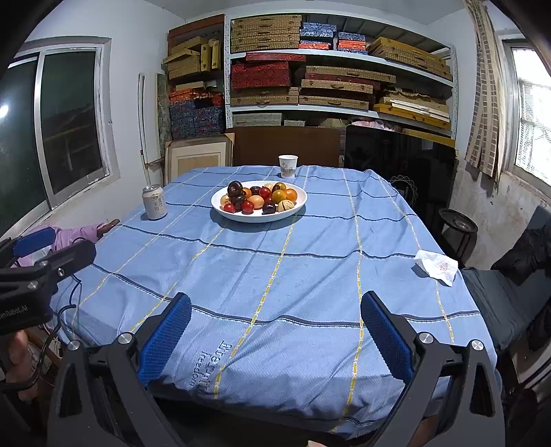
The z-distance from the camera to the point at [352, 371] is 193 millimeters.
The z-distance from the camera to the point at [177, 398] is 188 millimeters.
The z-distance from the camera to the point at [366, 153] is 1373 millimeters.
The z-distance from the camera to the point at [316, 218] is 530 millimeters.
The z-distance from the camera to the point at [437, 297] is 274 millimeters.
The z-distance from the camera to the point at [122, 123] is 1114 millimeters.
